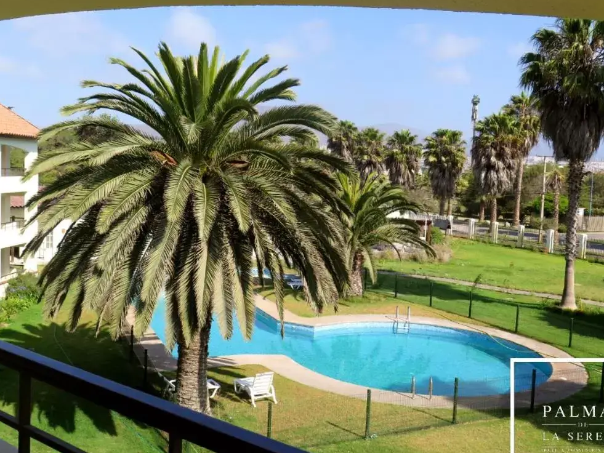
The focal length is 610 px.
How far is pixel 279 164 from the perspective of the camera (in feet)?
28.2

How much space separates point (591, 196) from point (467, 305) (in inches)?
1263

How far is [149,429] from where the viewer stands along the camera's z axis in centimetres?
999

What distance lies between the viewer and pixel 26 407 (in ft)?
5.89

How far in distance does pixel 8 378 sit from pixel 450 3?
1193 centimetres

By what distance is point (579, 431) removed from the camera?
10.8 m

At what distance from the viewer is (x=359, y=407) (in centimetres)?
1134

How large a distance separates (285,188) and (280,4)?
22.7 feet

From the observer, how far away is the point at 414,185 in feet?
136

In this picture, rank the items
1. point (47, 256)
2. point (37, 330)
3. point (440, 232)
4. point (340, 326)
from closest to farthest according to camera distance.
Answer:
point (37, 330)
point (340, 326)
point (47, 256)
point (440, 232)

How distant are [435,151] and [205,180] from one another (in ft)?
99.9

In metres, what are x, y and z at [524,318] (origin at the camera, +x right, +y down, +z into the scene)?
(6.77, 2.81, 19.00)

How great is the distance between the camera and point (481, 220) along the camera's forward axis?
151 ft

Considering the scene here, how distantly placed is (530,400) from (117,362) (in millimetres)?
8317

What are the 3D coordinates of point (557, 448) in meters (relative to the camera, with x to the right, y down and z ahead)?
(4.10, 3.58, 10.05)

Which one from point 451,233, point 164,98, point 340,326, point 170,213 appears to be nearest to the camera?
point 170,213

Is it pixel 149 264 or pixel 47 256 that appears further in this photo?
pixel 47 256

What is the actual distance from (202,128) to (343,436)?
214 inches

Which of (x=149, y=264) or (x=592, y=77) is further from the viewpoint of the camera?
(x=592, y=77)

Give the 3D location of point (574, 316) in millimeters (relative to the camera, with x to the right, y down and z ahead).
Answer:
(8601, 2825, 19717)

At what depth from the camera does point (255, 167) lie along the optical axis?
8.81 m

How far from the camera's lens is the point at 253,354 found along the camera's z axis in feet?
47.9

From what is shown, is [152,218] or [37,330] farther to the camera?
[37,330]
